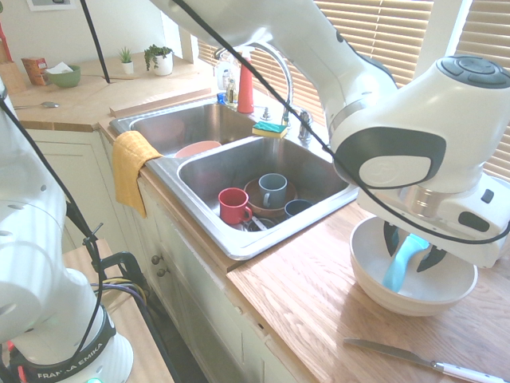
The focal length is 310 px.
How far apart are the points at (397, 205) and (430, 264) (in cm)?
11.9
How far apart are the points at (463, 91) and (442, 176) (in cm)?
10.1
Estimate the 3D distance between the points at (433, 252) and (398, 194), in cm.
11.4
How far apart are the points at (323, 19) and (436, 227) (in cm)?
30.4
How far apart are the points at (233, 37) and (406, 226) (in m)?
0.365
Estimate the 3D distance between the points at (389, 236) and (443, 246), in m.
0.090
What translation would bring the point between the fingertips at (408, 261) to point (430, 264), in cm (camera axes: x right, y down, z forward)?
0.9, -0.7, -5.2
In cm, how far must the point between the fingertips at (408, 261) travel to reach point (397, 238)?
5.8
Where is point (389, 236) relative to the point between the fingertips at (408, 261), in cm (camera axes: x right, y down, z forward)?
-4.2, -4.6, -2.2
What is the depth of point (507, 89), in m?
0.273
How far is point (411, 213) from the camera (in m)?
0.440
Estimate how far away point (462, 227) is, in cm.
38.1
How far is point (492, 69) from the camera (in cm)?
28.3
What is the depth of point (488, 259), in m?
0.392
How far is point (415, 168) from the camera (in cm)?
31.5
